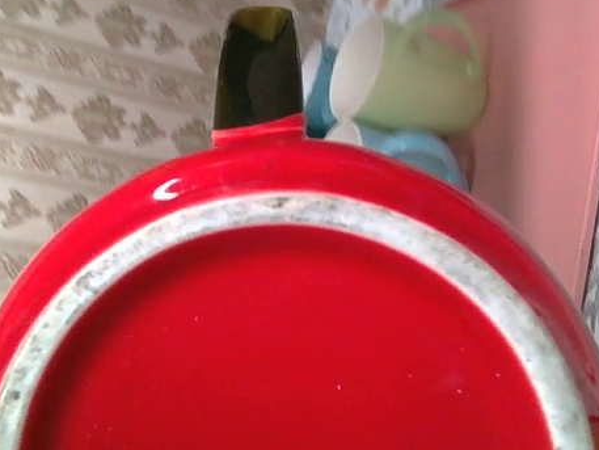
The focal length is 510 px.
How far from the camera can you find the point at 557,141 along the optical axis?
1.074 ft

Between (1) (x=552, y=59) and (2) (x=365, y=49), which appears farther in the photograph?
(2) (x=365, y=49)

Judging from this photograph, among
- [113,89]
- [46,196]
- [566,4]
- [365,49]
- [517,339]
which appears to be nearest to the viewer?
[517,339]

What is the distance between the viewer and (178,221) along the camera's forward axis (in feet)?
0.18

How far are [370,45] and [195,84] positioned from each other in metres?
0.41

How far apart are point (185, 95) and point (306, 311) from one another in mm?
709

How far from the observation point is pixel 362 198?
0.06 m

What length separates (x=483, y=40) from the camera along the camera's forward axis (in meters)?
0.41

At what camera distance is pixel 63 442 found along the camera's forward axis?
5.8 centimetres

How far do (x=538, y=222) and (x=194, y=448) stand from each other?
318mm

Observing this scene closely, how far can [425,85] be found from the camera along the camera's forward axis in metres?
0.37

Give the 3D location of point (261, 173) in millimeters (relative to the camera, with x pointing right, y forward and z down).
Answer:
(-4, 56, -6)

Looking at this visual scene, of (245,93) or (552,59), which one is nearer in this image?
(245,93)

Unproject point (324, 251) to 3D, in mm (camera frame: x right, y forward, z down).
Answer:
(3, 57, 3)

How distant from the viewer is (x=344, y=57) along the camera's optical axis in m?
0.41

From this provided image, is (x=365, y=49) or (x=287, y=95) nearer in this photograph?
(x=287, y=95)

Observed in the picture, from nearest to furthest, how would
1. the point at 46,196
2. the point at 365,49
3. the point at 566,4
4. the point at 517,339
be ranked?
1. the point at 517,339
2. the point at 566,4
3. the point at 365,49
4. the point at 46,196

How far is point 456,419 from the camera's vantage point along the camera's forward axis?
5.9cm

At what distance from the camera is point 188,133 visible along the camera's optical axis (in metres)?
0.71

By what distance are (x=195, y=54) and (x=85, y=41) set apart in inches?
6.03

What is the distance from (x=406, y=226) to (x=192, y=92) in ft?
2.35

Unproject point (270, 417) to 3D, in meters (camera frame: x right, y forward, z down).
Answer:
(-0.003, 0.059, 0.022)
